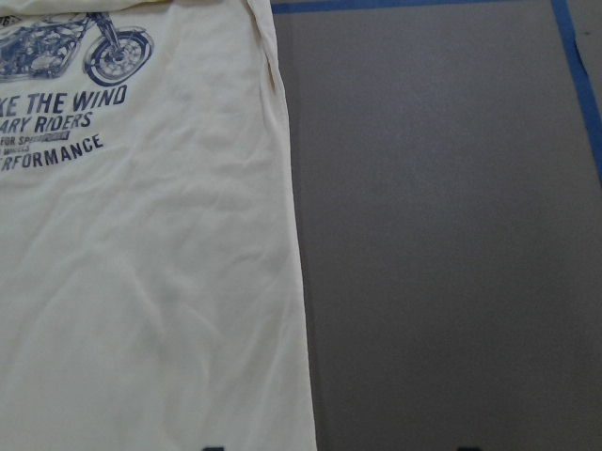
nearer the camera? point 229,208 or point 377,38 Point 229,208
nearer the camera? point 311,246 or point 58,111 Point 311,246
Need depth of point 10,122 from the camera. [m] Roughly 0.288 m
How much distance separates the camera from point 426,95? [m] Roughly 0.274 m
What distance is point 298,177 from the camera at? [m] Roughly 0.259 m
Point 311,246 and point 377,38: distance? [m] Roughly 0.157 m
